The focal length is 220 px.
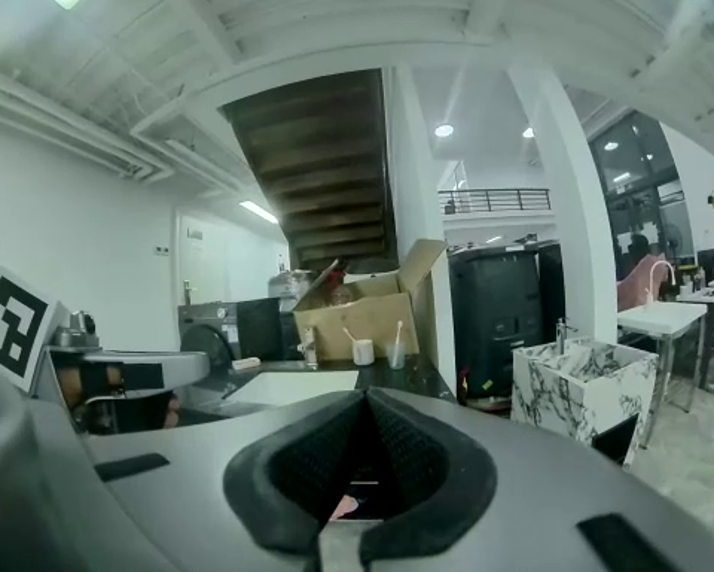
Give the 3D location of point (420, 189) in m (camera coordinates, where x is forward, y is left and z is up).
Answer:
(1.161, -0.350, 0.536)

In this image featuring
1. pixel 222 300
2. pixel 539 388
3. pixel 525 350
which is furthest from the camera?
pixel 222 300

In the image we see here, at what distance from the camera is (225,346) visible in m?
1.262

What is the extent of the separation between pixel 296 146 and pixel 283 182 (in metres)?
0.414

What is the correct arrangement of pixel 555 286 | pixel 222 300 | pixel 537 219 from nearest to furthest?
pixel 555 286
pixel 222 300
pixel 537 219

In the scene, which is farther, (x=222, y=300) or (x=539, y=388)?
(x=222, y=300)

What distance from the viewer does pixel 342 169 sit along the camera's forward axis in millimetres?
2086

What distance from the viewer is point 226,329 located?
4.240 feet

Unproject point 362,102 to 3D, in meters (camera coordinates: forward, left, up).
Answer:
(1.537, -0.028, 1.520)

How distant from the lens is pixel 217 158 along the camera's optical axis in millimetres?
2113

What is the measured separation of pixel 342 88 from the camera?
4.567ft

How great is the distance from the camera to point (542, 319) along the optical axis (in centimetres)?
116.2

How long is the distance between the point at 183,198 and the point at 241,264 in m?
1.526

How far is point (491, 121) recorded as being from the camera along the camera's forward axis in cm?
394.7

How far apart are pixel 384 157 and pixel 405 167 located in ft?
1.858

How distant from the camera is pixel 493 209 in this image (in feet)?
17.902

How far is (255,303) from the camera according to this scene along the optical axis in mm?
1486

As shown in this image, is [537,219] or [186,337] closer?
[186,337]

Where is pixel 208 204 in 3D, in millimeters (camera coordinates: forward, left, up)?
(2969, 2259, 1207)

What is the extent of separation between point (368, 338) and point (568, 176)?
140.7cm

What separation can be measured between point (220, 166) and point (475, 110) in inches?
197.28

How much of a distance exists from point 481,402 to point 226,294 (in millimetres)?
3577

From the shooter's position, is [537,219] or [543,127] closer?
[543,127]
